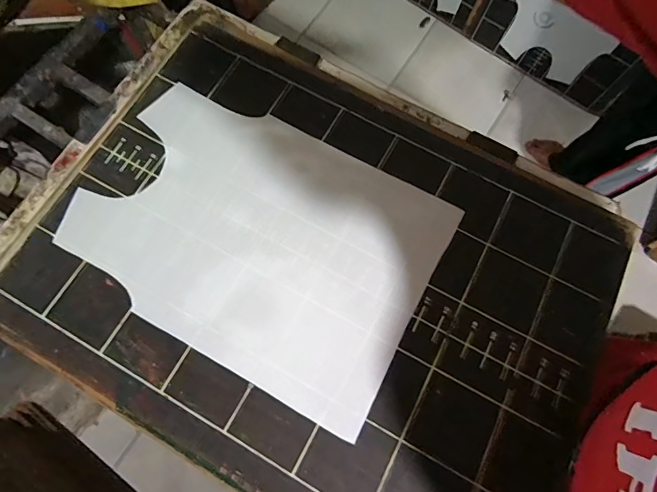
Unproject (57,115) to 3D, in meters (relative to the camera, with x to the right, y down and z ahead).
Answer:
(-0.494, -0.239, 0.750)

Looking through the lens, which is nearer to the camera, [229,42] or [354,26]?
[229,42]

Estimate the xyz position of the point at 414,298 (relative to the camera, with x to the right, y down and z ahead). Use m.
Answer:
(0.121, 0.075, 0.580)

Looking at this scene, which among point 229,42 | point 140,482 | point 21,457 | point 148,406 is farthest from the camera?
point 140,482

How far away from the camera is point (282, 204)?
61.8 cm

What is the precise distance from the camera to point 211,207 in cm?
61.8

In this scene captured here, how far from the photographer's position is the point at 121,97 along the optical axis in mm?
671

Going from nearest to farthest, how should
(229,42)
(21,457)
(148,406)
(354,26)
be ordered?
(148,406), (21,457), (229,42), (354,26)

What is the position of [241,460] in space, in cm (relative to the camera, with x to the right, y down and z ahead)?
(-10.8, 26.7, 51.0)

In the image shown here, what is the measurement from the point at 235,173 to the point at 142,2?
399 millimetres

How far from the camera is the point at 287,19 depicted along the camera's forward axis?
1.531 m

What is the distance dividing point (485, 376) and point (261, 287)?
0.327 metres

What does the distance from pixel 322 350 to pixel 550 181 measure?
443 millimetres

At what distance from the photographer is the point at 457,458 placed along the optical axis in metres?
0.514

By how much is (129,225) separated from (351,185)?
0.337 m

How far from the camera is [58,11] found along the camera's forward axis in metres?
0.924

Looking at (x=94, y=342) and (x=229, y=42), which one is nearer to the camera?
(x=94, y=342)

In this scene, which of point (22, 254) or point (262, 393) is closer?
point (262, 393)

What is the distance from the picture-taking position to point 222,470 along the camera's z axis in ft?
1.656

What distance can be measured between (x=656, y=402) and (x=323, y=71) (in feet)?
2.030

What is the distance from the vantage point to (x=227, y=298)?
581 millimetres

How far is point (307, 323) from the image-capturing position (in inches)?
22.34

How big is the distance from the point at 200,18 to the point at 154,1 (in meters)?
0.109
